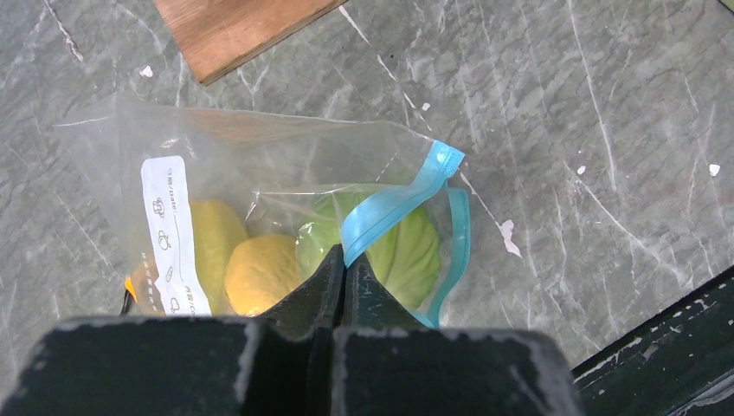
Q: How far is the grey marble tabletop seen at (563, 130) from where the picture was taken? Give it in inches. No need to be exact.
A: 12
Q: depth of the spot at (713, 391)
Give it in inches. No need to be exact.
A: 12
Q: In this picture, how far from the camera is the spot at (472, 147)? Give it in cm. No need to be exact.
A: 32
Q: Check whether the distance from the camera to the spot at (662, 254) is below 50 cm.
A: Yep
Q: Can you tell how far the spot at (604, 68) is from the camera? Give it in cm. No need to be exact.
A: 31
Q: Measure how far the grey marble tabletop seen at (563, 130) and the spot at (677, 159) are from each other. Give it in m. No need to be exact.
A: 0.10
